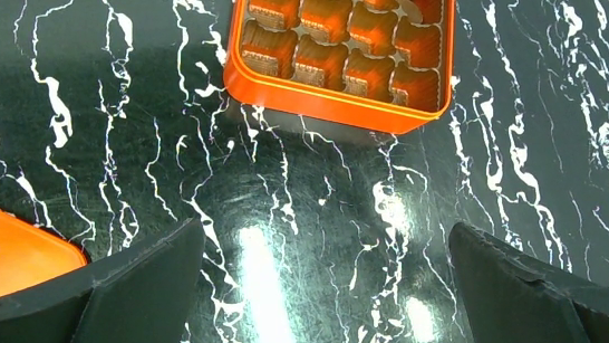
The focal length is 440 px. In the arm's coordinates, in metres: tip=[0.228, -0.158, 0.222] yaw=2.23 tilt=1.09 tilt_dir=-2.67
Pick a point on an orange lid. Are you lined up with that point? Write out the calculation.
Orange lid: pixel (17, 257)
Spot straight below the gripper: (235, 249)
Offset right in the picture ≈ -0.146 m
Offset up in the picture ≈ -0.010 m
Picture right, in the arm's axes = (cos(yaw), sin(yaw)) = (cos(2.23), sin(2.23)) = (-0.612, 0.790)
Picture up, in the arm's axes = (-sin(yaw), cos(yaw)) = (-0.790, -0.612)
Move = offset right * picture right + offset up * picture up = -0.146 * (-0.612, 0.790) + (-0.010) * (-0.790, -0.612) = (0.097, -0.109) m
Target = tip + move = (0.228, -0.158) + (0.097, -0.109) = (0.325, -0.267) m
Length of the move = sqrt(0.097^2 + (-0.109)^2) = 0.146 m
Lined up (within 0.02 m)? 0.146 >= 0.02, so no
